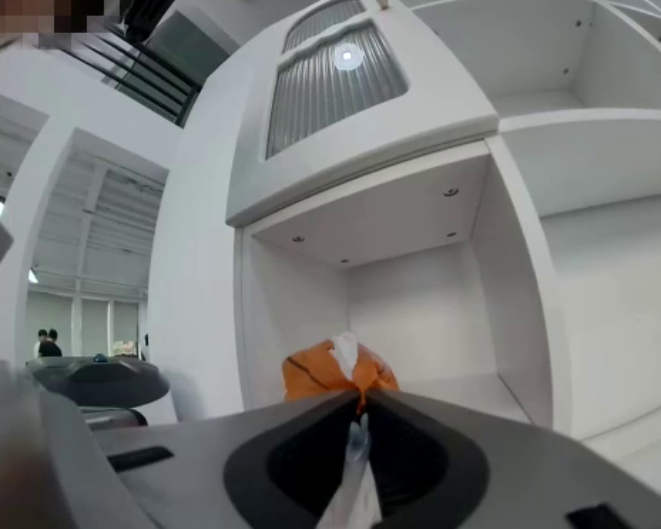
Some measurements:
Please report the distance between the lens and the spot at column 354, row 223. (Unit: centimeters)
The depth is 24.2 centimeters.

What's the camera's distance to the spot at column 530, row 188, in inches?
Looks like 7.6 inches.

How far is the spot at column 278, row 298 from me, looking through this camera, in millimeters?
Estimated at 263 millimeters.

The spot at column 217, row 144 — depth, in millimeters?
It's about 881 millimeters away.

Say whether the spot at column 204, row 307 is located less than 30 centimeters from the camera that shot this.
No

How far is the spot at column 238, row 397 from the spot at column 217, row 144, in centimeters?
Best guess: 99.8 centimeters.

